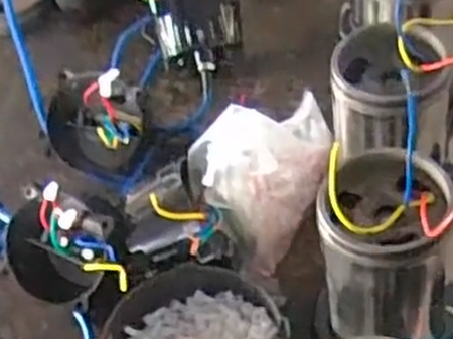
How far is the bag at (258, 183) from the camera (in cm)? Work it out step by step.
Opposite edges: (256, 109), (256, 277)
True size ~ 15.3 cm
Apparent size = 277 - 109 = 168 px
Focal length ~ 750 px
Depth = focal length * true size / apparent size = 750 * 15.3 / 168 = 68.3 cm
